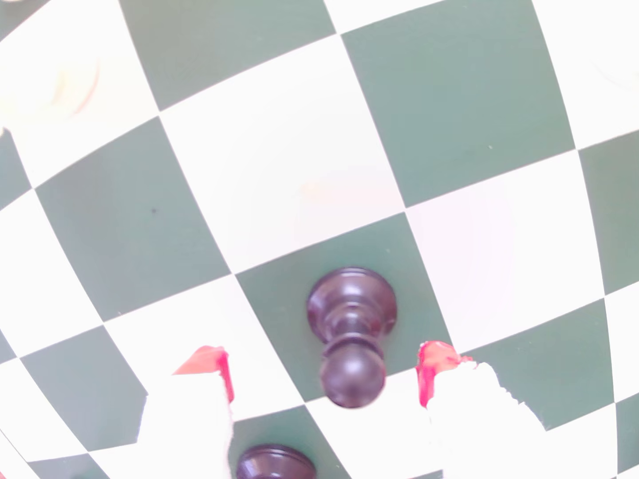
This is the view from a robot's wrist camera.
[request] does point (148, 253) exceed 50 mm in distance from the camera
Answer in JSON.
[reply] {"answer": true}
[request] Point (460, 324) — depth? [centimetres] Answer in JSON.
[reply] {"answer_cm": 11.6}
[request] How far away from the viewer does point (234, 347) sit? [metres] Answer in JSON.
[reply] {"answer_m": 0.120}
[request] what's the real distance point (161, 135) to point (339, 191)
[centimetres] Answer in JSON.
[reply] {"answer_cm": 3.7}
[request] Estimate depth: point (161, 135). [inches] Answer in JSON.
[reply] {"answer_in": 4.0}
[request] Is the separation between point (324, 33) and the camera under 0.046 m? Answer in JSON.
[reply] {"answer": false}
